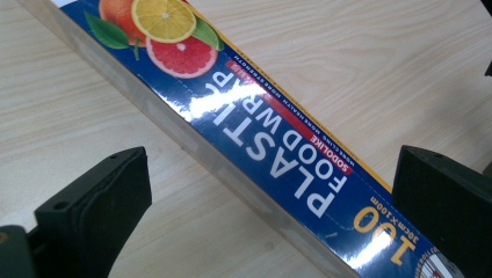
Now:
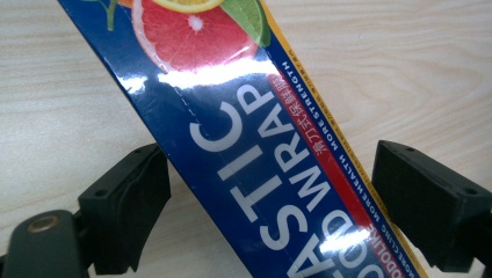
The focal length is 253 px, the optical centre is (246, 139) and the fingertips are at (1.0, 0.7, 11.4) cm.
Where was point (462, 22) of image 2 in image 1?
[366, 17]
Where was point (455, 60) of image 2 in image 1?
[369, 43]
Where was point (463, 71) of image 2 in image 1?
[378, 49]
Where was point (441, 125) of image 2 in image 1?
[373, 90]
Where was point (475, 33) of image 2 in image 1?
[378, 22]
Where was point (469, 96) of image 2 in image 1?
[388, 66]
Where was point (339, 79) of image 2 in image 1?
[285, 74]
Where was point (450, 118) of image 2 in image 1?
[379, 84]
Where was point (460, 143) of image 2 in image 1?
[392, 99]
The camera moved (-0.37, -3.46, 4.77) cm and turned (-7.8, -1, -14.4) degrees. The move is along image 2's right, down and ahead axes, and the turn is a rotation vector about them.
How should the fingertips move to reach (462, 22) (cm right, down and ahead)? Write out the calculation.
Match in image 1: (366, 17)
Lens distortion: small
Without the rotation = (366, 17) rotated by (7.8, 1, 14.4) degrees = (414, 9)
Shift in x = 414 - 462 = -48 px
Pixels from centre = 414 - 246 = 168 px
Depth = (focal length * move right - pixels from centre * move ahead) / shift = (253 * (-0.37) - 168 * 4.77) / (-48) = (-93.61 - 801.36) / (-48) = -894.97 / (-48) = 18.6 cm
Right of the camera: about 16.1 cm
Down from the camera: about -8.7 cm
Offset = (right, down, depth) - fingertips = (16.1, -8.7, 18.6) - (1.0, 0.7, 11.4) = (15.1, -9.4, 7.2) cm
Is that point where the fingertips would close? no
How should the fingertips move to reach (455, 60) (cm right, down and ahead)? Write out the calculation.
Match in image 1: (369, 43)
Lens distortion: small
Without the rotation = (369, 43) rotated by (7.8, 1, 14.4) degrees = (407, 38)
Shift in x = 407 - 455 = -48 px
Pixels from centre = 407 - 246 = 161 px
Depth = (focal length * move right - pixels from centre * move ahead) / shift = (253 * (-0.37) - 161 * 4.77) / (-48) = (-93.61 - 767.97) / (-48) = -861.58 / (-48) = 17.9 cm
Right of the camera: about 15.0 cm
Down from the camera: about -5.7 cm
Offset = (right, down, depth) - fingertips = (15.0, -5.7, 17.9) - (1.0, 0.7, 11.4) = (14.0, -6.4, 6.5) cm
Is that point where the fingertips would close? no
